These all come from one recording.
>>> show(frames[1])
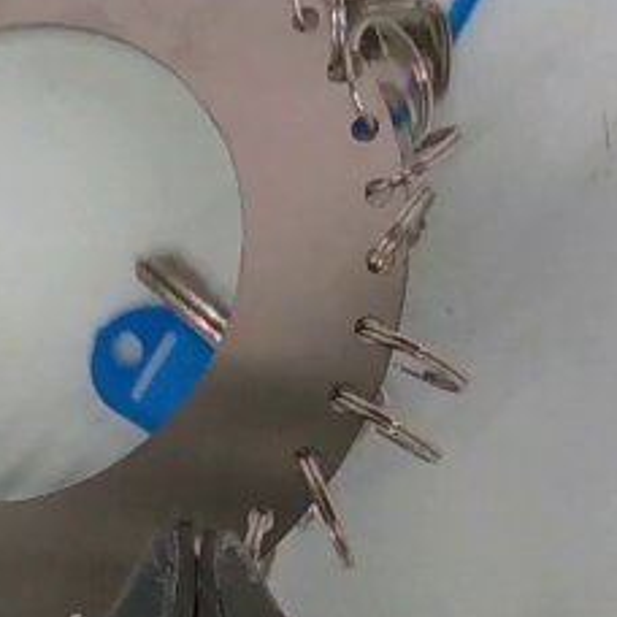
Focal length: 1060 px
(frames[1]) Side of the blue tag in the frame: left.
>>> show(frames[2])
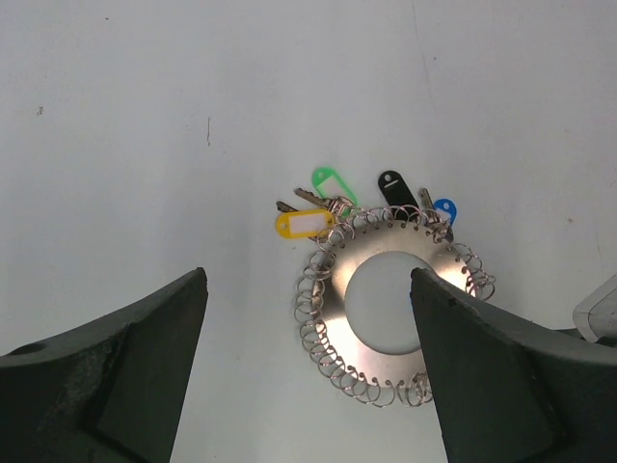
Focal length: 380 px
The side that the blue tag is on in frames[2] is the right.
